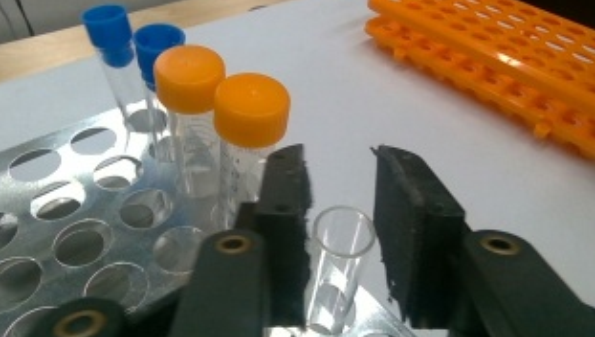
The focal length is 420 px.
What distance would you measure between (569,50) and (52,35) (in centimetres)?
47.1

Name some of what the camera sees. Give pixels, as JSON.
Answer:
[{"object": "uncapped clear plastic tube", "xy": [333, 263]}]

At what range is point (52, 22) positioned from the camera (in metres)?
1.62

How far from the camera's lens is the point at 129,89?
172 millimetres

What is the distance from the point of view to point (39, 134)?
0.921 feet

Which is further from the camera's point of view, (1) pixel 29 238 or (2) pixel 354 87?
(2) pixel 354 87

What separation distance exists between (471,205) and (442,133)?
0.242 ft

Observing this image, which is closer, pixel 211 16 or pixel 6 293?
pixel 6 293

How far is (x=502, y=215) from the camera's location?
26.5 cm

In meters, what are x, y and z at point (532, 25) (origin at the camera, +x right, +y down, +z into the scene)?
(0.205, -0.124, 0.361)

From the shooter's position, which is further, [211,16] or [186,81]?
[211,16]

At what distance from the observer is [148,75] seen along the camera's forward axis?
0.14 m

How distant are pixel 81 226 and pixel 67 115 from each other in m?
0.19

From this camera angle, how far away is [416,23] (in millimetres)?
356

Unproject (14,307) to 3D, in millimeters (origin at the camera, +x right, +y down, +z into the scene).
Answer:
(-84, 41, 122)

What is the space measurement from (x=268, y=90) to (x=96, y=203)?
0.08 metres

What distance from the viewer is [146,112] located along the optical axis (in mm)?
184

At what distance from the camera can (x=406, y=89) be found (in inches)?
14.22
